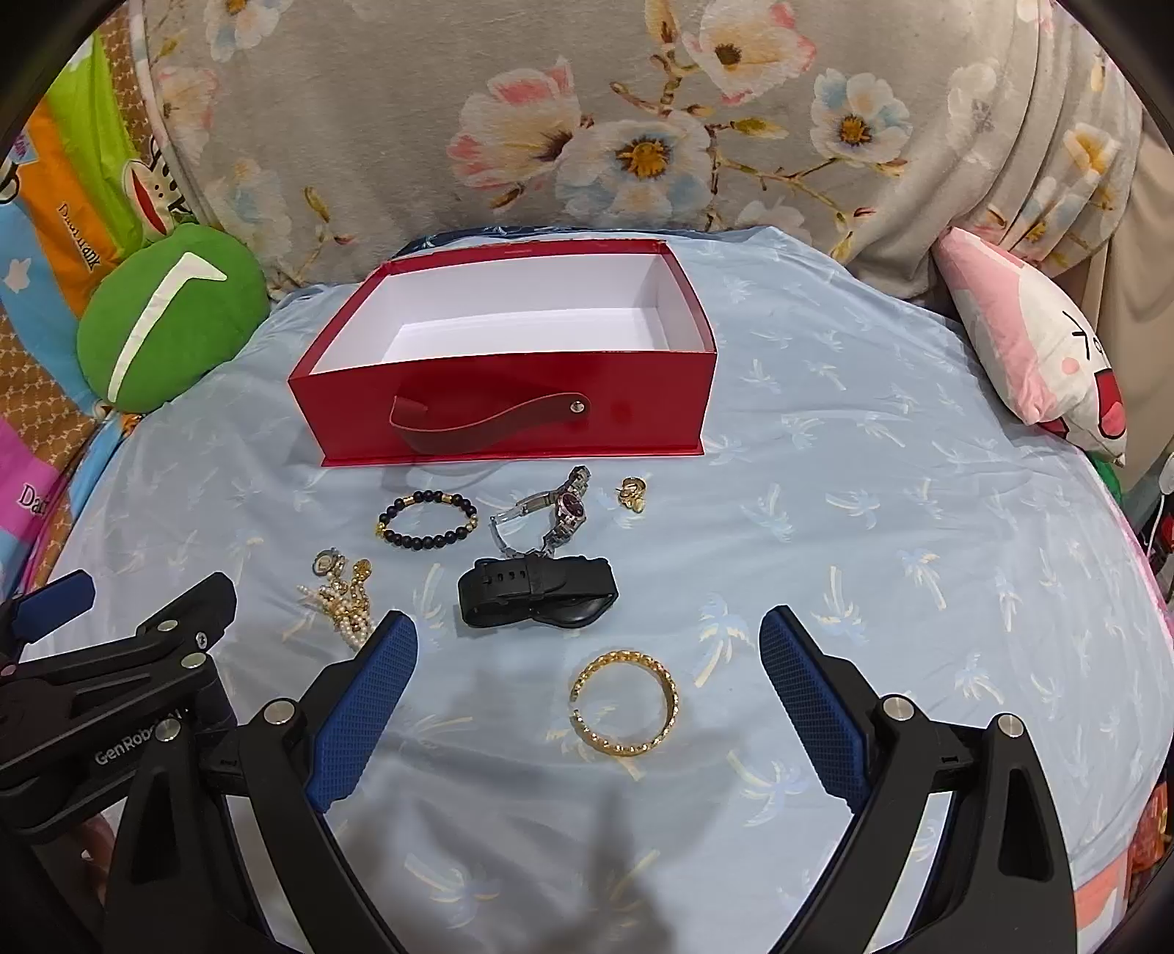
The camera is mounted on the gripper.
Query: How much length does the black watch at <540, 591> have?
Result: roughly 9.1 centimetres
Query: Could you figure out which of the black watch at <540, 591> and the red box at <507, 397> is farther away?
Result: the red box
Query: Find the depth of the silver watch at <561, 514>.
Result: roughly 29.6 centimetres
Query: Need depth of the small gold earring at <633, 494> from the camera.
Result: roughly 32.0 centimetres
